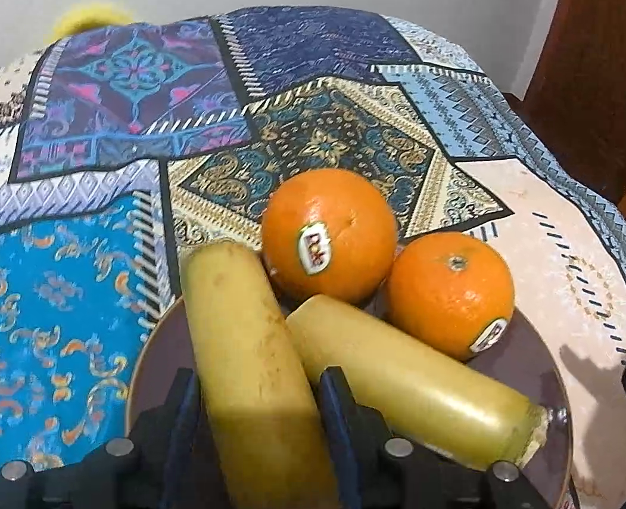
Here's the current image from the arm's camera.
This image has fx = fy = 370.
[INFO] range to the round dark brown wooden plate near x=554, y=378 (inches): 5.6
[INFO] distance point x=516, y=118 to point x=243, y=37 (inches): 12.9
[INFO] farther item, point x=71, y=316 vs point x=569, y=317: point x=569, y=317
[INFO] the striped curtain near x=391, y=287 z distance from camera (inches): striped curtain not visible
